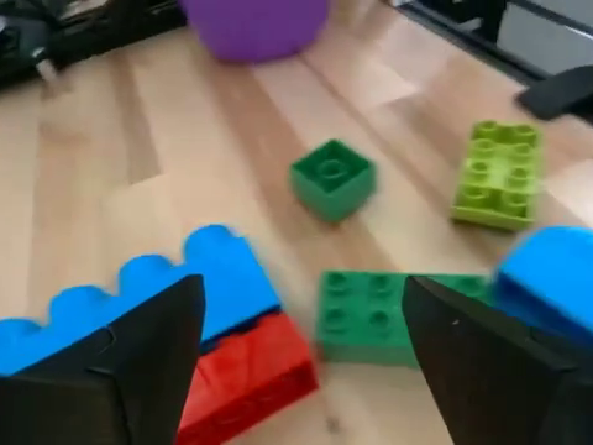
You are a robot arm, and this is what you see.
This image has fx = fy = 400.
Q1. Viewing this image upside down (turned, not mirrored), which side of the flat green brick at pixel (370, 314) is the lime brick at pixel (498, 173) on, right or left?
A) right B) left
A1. B

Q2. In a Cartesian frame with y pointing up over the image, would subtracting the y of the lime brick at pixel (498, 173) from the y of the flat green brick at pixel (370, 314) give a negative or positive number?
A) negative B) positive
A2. A

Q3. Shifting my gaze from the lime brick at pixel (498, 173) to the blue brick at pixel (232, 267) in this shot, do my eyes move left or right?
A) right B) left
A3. B

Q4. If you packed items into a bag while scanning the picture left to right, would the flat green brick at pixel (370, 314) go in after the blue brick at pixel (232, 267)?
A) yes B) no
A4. A

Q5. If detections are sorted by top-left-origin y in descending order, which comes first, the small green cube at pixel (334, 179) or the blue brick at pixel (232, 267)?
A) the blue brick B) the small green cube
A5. A

